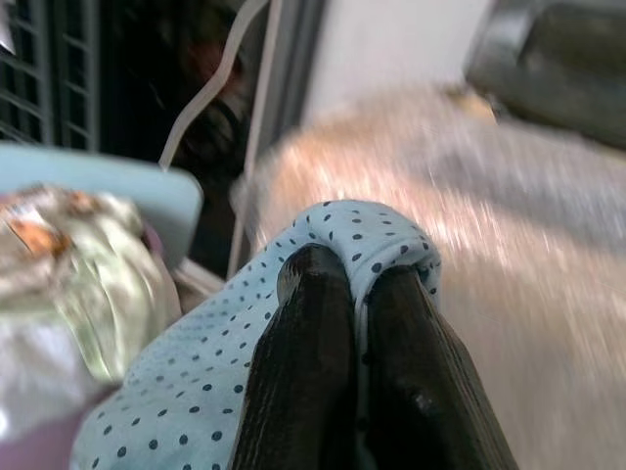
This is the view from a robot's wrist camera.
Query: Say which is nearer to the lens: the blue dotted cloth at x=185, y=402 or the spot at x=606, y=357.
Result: The blue dotted cloth at x=185, y=402
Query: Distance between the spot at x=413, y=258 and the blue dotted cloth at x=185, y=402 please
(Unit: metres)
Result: 0.061 metres
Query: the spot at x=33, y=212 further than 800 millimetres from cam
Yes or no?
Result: No
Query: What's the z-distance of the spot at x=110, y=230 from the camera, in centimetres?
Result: 49.8 centimetres
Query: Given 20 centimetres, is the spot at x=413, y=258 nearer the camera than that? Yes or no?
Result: Yes
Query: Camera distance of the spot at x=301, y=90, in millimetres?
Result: 862 millimetres
